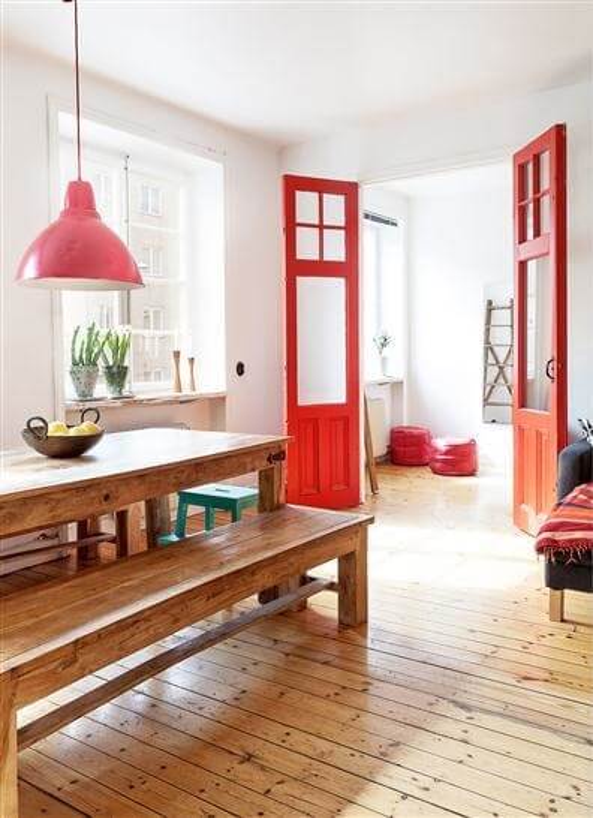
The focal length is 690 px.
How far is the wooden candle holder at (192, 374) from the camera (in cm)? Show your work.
Edges: (191, 356), (191, 392)
Real span ≈ 27.1 cm
Span in pixels = 392 - 356 = 36 px
Depth = focal length × real span / span in pixels = 690 × 27.1 / 36 = 519.4 cm
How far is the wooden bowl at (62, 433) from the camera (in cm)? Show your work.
Edges: (23, 440), (104, 429)
Real span ≈ 31.6 cm
Span in pixels = √((104 - 23)² + (440 - 429)²) = 82 px
Depth = focal length × real span / span in pixels = 690 × 31.6 / 82 = 265.9 cm
